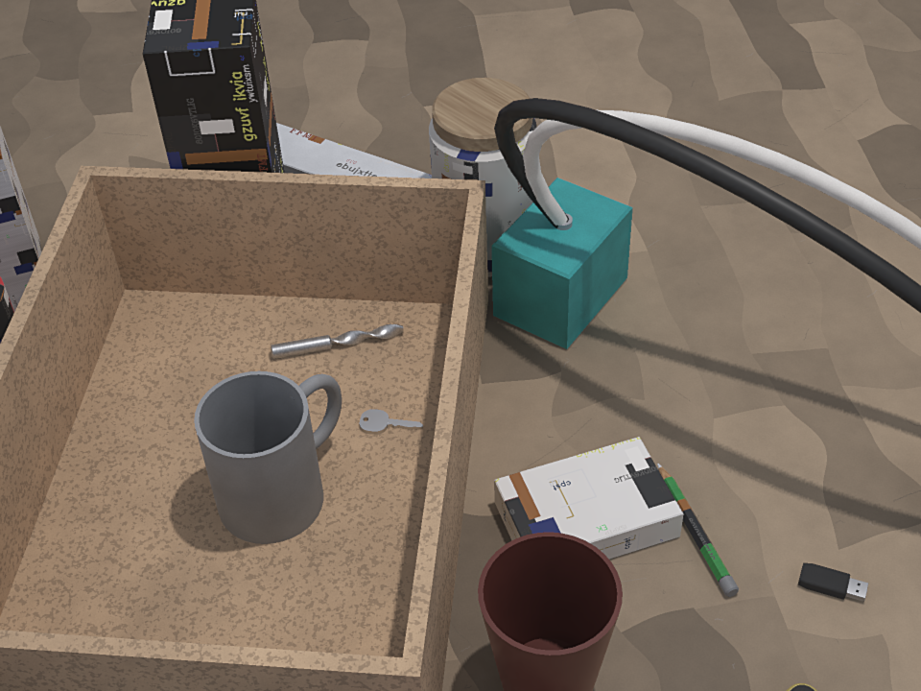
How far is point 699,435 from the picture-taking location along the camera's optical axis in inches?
37.83

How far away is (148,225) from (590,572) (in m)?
0.45

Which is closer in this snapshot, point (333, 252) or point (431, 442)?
point (431, 442)

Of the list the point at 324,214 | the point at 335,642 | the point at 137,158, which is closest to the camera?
the point at 335,642

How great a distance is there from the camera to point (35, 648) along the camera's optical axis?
72.2cm

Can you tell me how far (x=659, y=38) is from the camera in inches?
51.06

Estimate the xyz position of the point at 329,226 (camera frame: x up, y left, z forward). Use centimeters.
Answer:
(8.8, 9.7, 100.8)

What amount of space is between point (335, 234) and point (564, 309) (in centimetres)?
18.0

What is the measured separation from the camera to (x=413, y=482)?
0.94 meters

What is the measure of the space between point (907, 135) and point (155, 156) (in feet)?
2.17

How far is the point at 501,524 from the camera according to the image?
914mm

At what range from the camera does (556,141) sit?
1.20 metres

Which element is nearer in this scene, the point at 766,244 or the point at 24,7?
the point at 766,244

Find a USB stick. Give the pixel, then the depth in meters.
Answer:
(832,583), 0.863 meters

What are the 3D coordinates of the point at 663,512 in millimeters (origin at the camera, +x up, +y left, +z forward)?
(-109, -132, 883)

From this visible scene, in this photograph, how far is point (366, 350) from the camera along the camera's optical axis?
1.02 meters

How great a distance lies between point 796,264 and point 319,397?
39.3cm

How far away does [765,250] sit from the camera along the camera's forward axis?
1.09 metres

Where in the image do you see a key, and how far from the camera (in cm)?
[383,421], 97.1 cm
